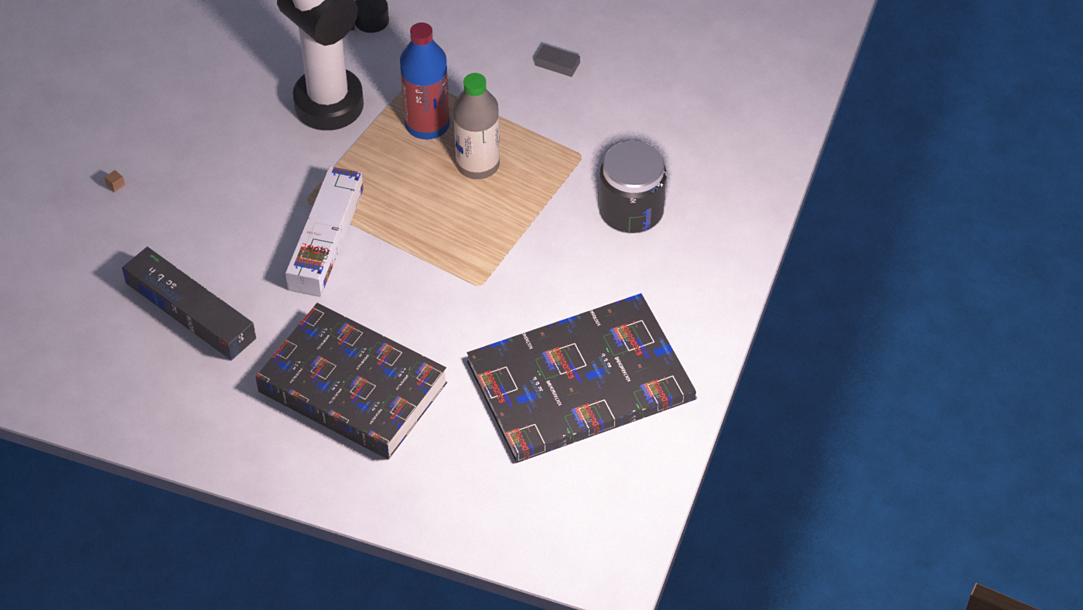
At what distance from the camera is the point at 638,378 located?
2692 mm

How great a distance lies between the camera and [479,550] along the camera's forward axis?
2.566 metres

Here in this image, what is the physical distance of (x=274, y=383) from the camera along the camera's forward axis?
8.766ft

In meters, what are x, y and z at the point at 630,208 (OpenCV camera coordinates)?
(0.117, -0.127, 2.811)

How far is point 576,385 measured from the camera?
8.812ft

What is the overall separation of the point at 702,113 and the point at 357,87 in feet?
1.588

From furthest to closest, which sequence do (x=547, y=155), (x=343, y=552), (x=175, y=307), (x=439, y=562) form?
(x=343, y=552) > (x=547, y=155) > (x=175, y=307) > (x=439, y=562)

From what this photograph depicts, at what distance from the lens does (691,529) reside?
3328mm

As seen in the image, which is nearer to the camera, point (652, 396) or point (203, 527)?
point (652, 396)

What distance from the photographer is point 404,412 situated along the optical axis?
2.645 metres

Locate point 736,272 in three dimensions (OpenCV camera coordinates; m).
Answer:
(0.258, -0.043, 2.819)

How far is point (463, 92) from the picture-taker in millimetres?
2818

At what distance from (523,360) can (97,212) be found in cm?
63.6

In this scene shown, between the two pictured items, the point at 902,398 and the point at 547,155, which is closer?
the point at 547,155

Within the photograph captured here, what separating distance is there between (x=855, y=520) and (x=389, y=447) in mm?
994

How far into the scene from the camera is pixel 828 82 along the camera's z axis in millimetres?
3023

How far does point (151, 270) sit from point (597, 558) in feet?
2.328
